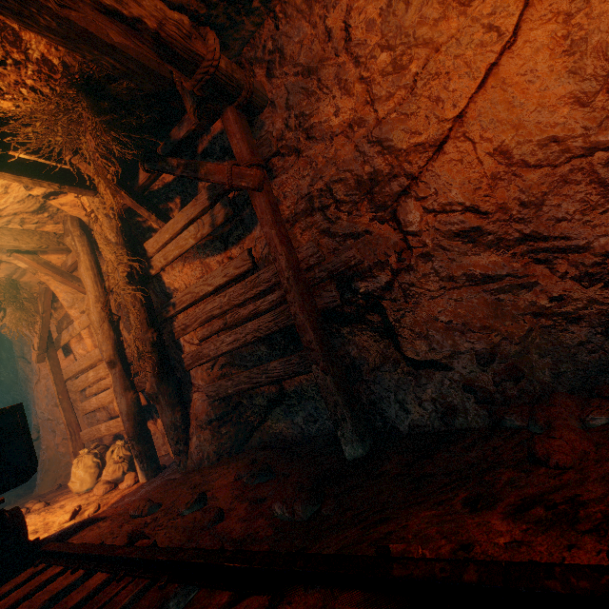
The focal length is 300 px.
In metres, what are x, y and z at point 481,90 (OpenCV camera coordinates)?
(1.44, -1.74, 2.48)

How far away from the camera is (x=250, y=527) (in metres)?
2.34

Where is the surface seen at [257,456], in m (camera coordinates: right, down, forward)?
(-0.56, 1.80, 3.62)

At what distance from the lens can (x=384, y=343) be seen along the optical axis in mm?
3088

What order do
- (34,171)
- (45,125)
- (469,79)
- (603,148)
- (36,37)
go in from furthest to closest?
1. (34,171)
2. (45,125)
3. (36,37)
4. (469,79)
5. (603,148)

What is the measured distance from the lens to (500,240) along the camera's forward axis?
2.60 meters

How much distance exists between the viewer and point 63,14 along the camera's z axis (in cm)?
239

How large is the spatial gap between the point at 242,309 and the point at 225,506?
2.02 m

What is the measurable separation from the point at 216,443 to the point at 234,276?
2.20 metres

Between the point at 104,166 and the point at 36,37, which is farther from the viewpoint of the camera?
the point at 104,166

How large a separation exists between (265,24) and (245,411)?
4.66m

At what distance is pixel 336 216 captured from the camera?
3.23m

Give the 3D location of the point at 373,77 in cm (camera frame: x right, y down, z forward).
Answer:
(66, -218, 293)

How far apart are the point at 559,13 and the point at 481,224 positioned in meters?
1.55

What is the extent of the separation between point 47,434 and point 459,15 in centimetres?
1074

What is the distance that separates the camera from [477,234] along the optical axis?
2639 mm

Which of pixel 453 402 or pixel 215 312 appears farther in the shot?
pixel 215 312

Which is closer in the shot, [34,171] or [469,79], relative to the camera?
[469,79]

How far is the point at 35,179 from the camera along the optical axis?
3.70 m

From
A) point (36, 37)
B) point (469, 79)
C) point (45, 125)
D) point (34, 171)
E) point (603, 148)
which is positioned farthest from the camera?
point (34, 171)

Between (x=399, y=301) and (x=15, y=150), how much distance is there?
4.54 metres

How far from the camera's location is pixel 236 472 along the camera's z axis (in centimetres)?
326

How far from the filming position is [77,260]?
519 cm
